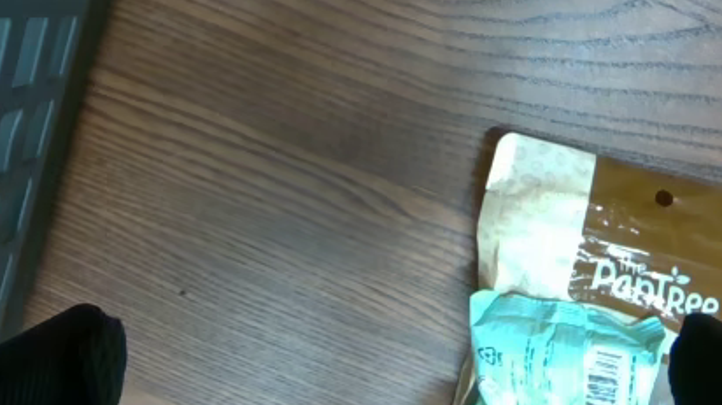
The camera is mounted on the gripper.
**How far does the teal packet seen at x=568, y=363 sit to either side of the jaws? A rough figure will do.**
right by 75 millimeters

**What's the image-vertical offset of the teal packet seen at x=568, y=363 from the gripper's line in the wrist camera? A rough figure will do.**
down by 115 millimeters

**After going 200 millimeters forward, am I still short of the teal packet seen at x=568, y=363?**
nope

